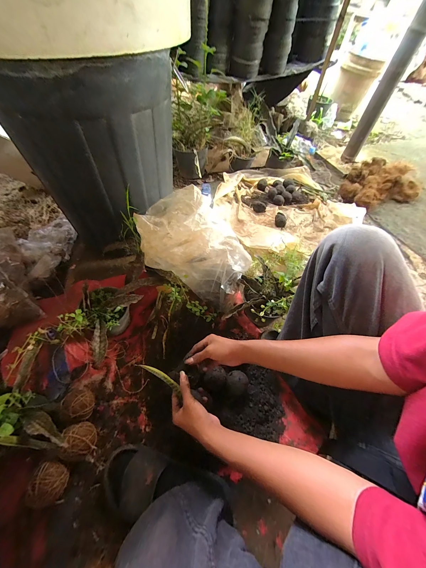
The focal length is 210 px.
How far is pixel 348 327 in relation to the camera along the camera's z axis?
0.354m

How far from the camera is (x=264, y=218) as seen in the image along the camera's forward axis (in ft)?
3.305

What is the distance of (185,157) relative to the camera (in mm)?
1114

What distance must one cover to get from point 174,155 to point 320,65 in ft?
3.598

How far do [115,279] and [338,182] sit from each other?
1304 millimetres

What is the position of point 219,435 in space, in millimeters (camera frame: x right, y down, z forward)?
(11, 263, 370)

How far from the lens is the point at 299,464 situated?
30.9 centimetres

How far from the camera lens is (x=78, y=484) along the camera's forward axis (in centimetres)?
45.5

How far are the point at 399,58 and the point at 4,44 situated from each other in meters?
1.624

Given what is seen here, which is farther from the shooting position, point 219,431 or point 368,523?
point 219,431

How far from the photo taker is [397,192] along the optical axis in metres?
1.129

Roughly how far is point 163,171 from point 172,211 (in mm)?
133

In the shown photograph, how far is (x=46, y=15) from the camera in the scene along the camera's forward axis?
27.5 centimetres

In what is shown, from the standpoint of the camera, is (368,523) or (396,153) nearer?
(368,523)

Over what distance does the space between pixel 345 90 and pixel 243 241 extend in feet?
5.887

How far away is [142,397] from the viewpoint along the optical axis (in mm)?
557

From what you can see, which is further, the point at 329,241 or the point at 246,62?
the point at 246,62

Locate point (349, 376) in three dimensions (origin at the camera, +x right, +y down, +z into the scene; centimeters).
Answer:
(20.6, 14.0, 32.2)

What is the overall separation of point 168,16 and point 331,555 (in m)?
0.813

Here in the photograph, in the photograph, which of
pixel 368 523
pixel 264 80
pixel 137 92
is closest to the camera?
pixel 368 523

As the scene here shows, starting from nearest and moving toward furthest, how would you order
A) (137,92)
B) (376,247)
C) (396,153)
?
(376,247)
(137,92)
(396,153)

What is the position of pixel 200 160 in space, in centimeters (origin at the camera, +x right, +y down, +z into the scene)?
(-6.5, -63.1, 109.0)

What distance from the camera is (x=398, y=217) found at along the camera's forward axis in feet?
3.551
